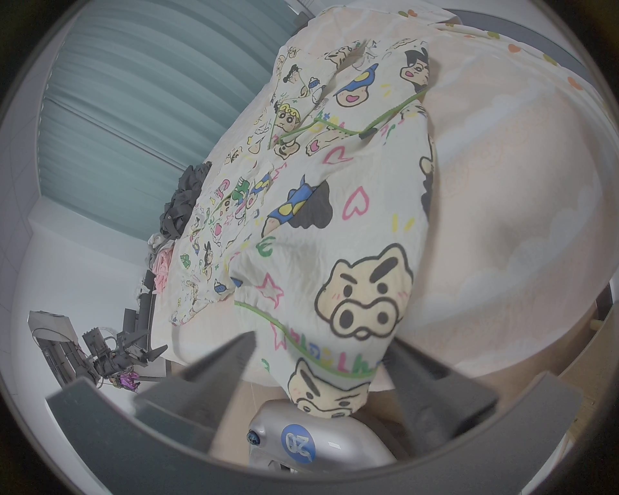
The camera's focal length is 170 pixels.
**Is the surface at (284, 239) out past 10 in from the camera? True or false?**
false

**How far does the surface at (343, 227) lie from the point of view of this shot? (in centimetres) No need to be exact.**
around 10 cm

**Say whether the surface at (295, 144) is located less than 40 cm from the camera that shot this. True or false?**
true

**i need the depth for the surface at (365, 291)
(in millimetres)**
around 74 mm

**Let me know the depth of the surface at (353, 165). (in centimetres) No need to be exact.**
around 10 cm

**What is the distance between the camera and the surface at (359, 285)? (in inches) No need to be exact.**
around 3 in

